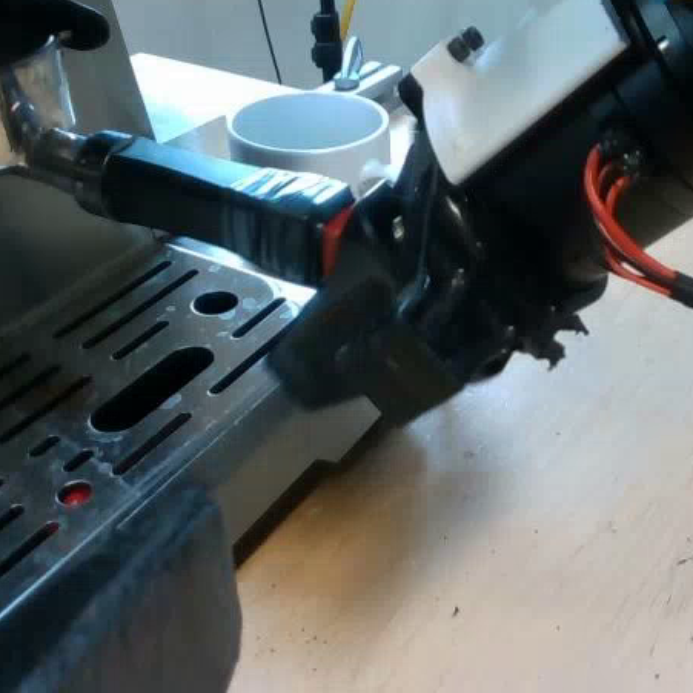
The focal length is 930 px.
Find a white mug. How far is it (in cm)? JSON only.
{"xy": [311, 132], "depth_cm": 50.8}
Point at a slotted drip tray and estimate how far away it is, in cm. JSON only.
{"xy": [111, 394], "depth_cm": 35.1}
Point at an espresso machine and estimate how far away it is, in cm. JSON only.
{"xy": [36, 257], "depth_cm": 38.9}
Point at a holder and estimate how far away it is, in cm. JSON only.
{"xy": [36, 119], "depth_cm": 28.8}
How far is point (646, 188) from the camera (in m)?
0.233
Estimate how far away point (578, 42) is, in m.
0.215
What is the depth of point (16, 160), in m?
0.289
